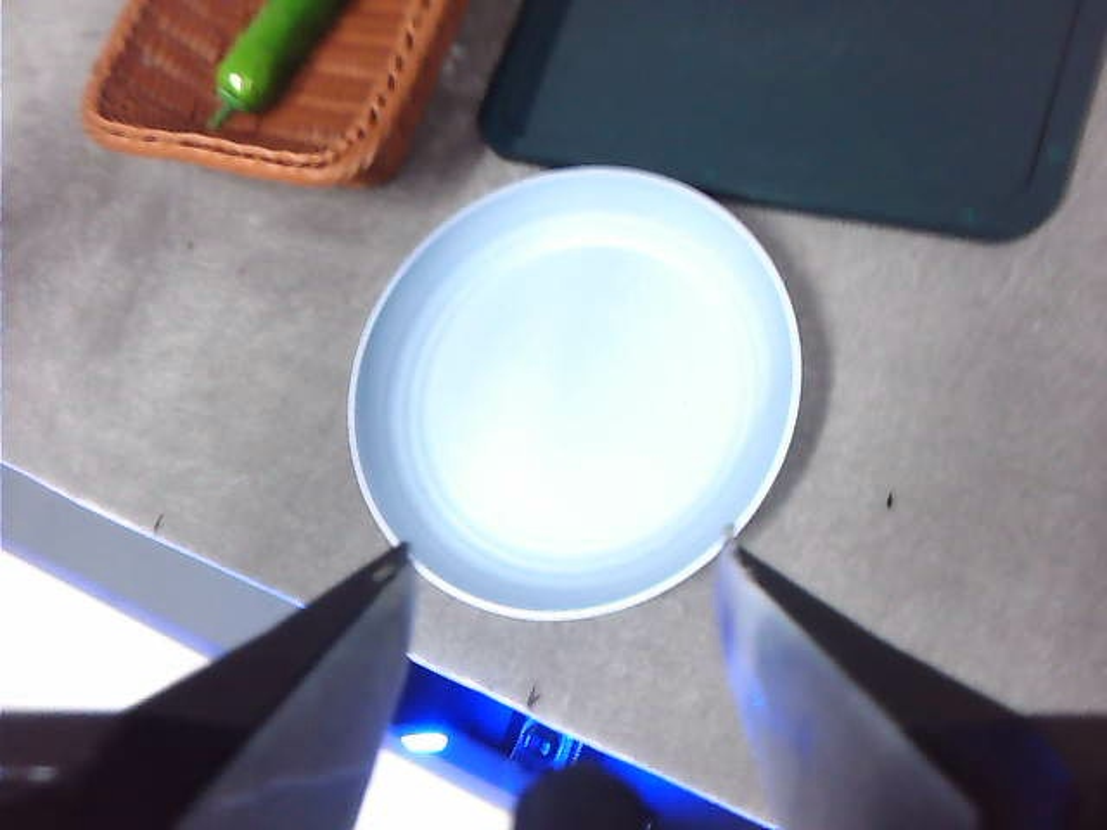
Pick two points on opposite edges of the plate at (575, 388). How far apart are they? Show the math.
Actual size ≈ 19.3 cm
Edges: (424, 241), (720, 537)
Size in pixels = √((720 − 424)² + (537 − 241)²) = 419 px
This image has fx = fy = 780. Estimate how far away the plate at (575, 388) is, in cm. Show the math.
Depth = focal length × actual size / size in pixels = 780 × 19.3 / 419 = 35.9 cm
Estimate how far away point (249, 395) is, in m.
0.406
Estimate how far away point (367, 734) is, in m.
0.105
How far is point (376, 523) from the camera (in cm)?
36.5
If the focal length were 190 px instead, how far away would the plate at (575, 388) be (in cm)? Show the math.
Depth = focal length × actual size / size in pixels = 190 × 19.3 / 419 = 8.8 cm
